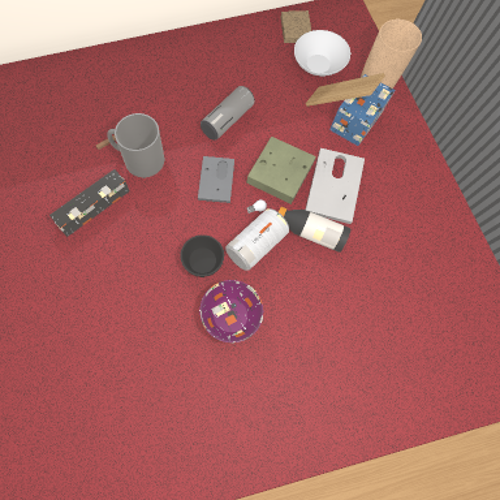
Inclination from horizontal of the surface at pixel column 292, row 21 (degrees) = 0
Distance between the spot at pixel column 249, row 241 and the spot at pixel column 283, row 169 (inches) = 7.9
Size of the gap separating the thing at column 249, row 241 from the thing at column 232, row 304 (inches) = 1.3
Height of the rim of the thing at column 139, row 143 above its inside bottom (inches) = 4.0
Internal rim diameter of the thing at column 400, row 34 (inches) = 3.3
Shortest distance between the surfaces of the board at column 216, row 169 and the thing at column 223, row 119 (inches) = 1.7
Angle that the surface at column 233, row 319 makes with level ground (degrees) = 0
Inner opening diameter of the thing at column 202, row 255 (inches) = 3.2
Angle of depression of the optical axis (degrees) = 69
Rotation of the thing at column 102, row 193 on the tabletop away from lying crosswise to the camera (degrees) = 42
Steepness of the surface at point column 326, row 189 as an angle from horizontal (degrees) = 0
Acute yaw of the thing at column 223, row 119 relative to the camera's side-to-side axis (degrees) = 50
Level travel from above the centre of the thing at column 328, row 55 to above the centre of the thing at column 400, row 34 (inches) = 5.8
